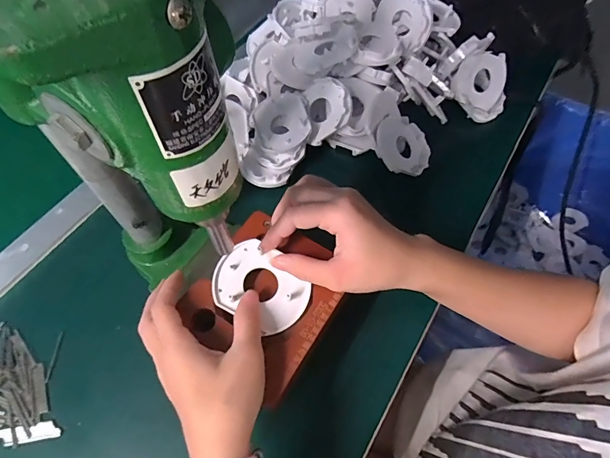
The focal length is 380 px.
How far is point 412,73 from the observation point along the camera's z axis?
43.2 centimetres

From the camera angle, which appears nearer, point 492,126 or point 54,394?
point 54,394

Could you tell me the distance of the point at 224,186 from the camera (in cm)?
16.5

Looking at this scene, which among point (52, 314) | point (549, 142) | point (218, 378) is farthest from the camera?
point (549, 142)

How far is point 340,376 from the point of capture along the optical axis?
1.088 feet

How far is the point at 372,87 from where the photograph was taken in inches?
16.67

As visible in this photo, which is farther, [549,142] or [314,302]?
[549,142]

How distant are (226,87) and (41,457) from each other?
0.385 meters

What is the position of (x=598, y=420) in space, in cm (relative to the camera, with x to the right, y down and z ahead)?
(16.6, 10.8, 21.5)

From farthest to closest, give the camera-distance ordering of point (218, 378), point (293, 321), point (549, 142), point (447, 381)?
point (549, 142) > point (447, 381) > point (293, 321) > point (218, 378)

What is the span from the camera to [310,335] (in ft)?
0.876

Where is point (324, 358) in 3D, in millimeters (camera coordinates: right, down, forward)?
(17, 114, 336)

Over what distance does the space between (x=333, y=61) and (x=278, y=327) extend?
272 millimetres

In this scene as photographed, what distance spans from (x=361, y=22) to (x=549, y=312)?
1.194 feet

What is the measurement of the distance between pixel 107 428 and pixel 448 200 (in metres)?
0.469

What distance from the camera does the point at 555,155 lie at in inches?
32.45

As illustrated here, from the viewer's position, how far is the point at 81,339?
0.336 metres

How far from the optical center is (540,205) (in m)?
0.900

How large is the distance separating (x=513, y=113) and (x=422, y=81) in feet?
0.451

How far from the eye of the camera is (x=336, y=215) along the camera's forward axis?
25.6 centimetres

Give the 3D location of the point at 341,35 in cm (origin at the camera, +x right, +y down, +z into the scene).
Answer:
(3.9, -20.7, 40.6)

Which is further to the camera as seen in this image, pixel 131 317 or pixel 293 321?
pixel 131 317

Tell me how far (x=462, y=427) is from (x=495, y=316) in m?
0.115
